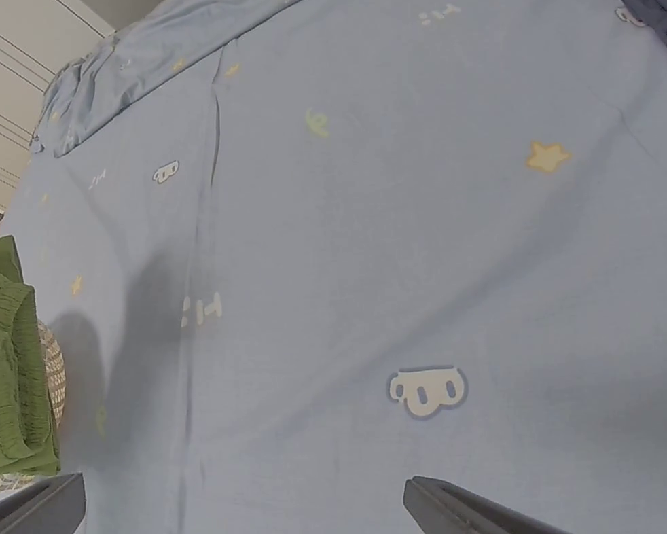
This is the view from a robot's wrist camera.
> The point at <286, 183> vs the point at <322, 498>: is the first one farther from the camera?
Yes.
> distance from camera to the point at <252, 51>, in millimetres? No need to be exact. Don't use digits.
Five hundred three millimetres.
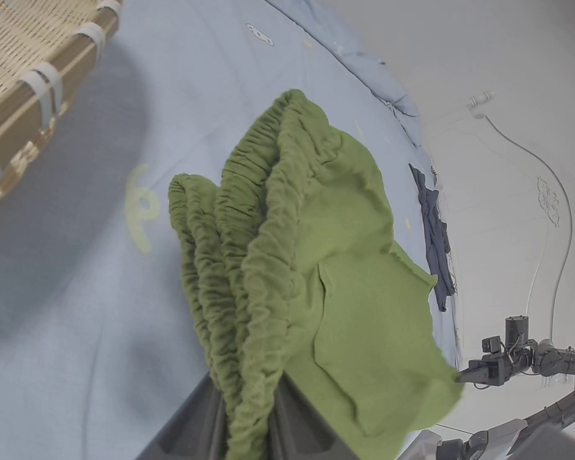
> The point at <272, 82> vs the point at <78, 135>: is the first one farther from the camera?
Yes.
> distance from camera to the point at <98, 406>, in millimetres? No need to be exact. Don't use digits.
Fifty-seven millimetres.
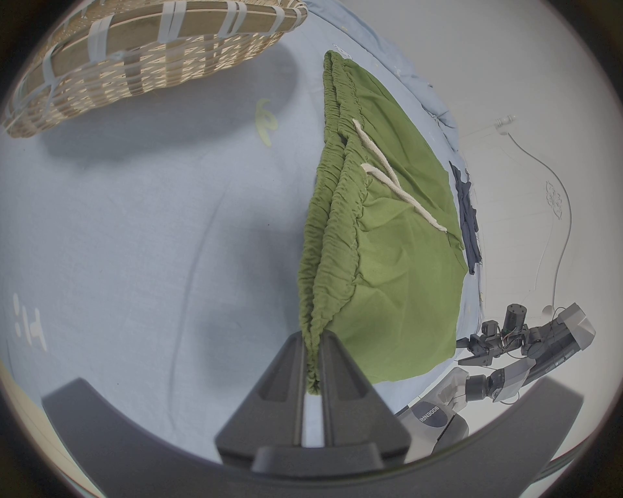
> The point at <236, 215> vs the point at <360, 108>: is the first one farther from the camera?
No.
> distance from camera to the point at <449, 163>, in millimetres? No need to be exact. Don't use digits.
Five hundred thirty-five millimetres.
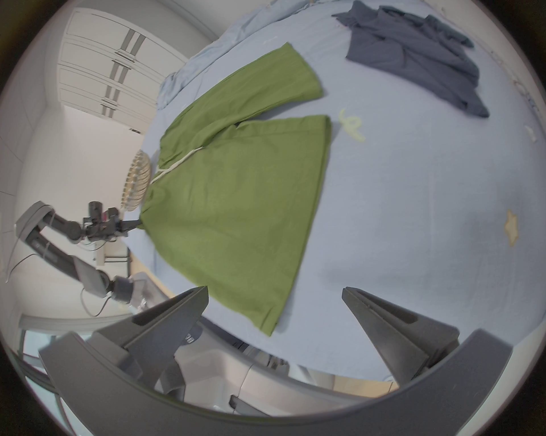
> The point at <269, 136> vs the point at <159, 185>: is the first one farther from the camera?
No.
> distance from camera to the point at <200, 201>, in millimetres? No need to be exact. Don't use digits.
Two hundred forty-seven millimetres.
